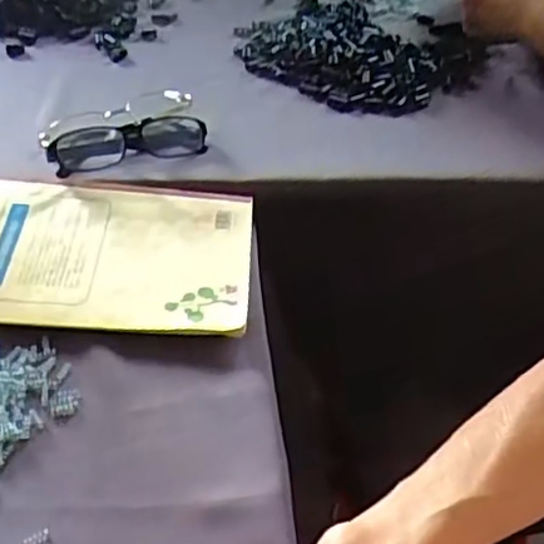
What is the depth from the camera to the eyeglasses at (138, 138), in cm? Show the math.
Edge pixels: (47, 157), (207, 129)
Physical span across the view ~ 13.1 cm
Apparent span = sqrt((207 - 47)**2 + (157 - 129)**2) = 162 px
Focal length ~ 740 px
Depth = focal length * physical span / apparent span = 740 * 13.1 / 162 = 59.8 cm
